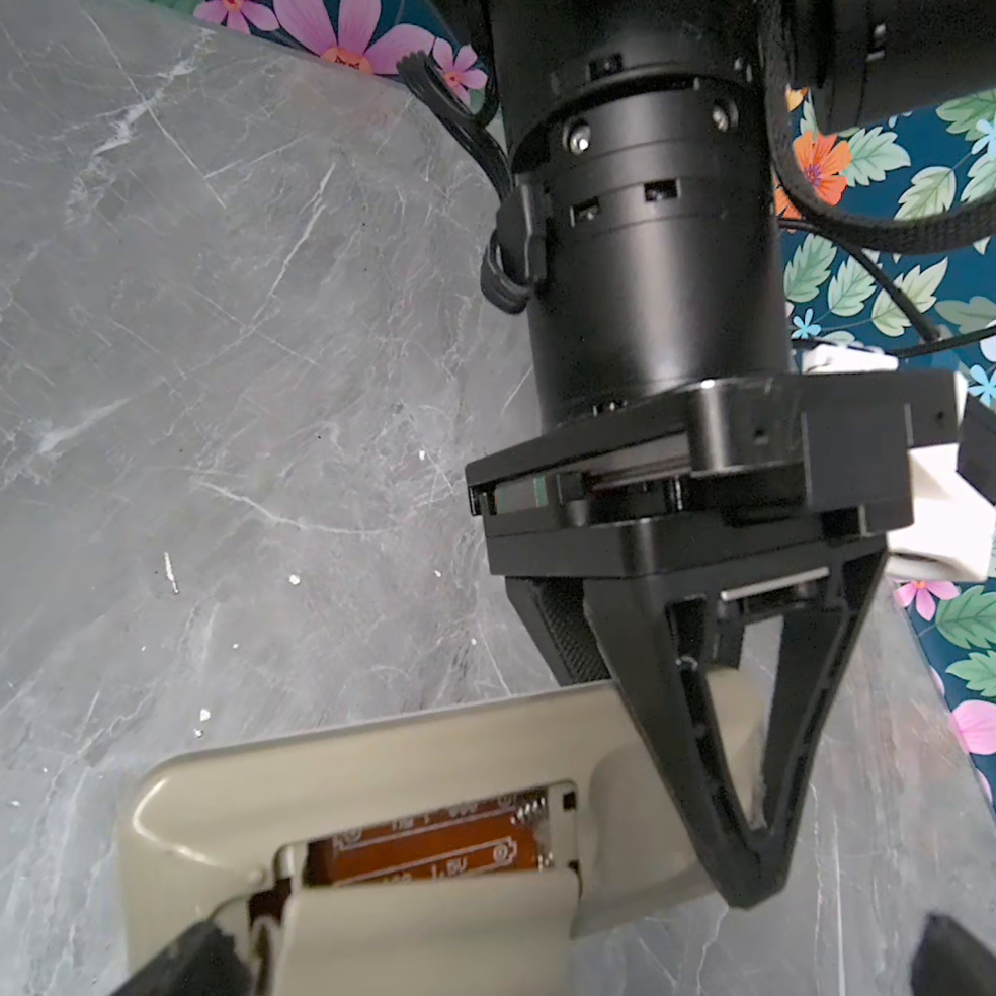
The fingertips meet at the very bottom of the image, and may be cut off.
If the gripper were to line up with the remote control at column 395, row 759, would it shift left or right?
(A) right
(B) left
(B)
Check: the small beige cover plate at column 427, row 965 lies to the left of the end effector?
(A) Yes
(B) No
(A)
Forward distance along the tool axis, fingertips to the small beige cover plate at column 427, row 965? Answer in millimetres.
17 mm
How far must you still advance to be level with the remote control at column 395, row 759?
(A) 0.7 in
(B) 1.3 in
(B)
